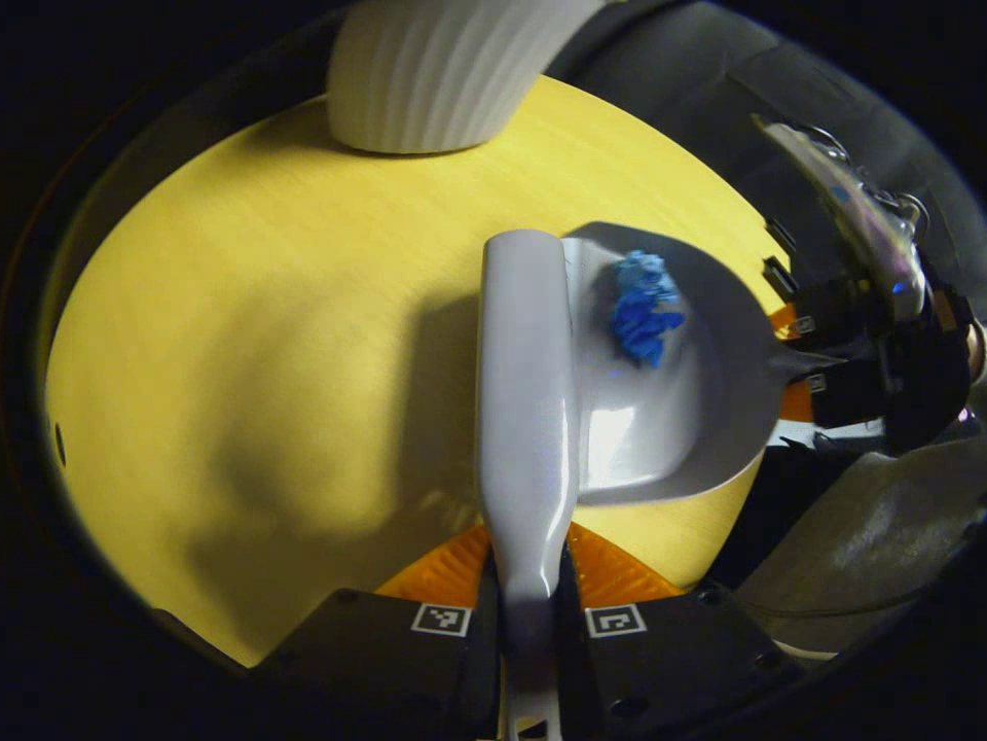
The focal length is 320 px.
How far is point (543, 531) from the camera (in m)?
0.089
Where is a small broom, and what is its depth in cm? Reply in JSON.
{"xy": [524, 391], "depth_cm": 10.0}
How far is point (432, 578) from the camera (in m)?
0.082
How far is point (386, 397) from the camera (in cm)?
16.5
